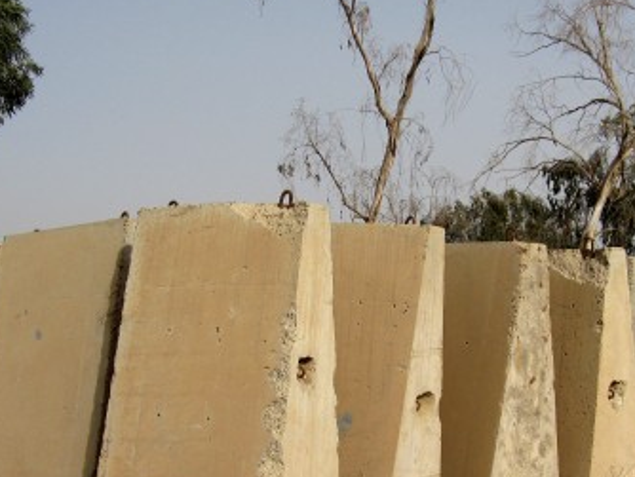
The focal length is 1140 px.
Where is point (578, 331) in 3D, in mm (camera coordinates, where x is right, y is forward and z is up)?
(1657, 7147, -591)

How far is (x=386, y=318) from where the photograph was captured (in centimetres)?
614

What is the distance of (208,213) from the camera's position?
5766 mm

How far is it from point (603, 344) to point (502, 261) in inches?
35.6

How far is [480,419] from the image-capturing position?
21.3 ft

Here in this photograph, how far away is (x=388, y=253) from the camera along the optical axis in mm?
6223

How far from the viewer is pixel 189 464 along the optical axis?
5.39 m

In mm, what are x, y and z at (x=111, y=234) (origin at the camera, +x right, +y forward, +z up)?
(-1131, 6288, 19)

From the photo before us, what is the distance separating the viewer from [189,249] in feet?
18.9

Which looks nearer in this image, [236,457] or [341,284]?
[236,457]

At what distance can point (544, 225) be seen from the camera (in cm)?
2459

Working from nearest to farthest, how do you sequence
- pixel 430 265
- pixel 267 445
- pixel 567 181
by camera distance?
1. pixel 267 445
2. pixel 430 265
3. pixel 567 181

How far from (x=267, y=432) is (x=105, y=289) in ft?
4.97

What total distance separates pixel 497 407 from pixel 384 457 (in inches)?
35.4

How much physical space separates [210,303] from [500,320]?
1896 mm

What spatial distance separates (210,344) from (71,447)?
1144 mm

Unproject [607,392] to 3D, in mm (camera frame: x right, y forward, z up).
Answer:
(1813, 7032, -963)

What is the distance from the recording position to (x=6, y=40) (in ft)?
43.0

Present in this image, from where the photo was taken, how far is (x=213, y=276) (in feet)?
18.5

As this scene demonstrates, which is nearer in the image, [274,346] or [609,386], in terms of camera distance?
[274,346]

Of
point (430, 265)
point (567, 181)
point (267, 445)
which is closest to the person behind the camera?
point (267, 445)

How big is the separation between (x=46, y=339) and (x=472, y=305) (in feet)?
8.23

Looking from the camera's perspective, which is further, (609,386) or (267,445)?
(609,386)
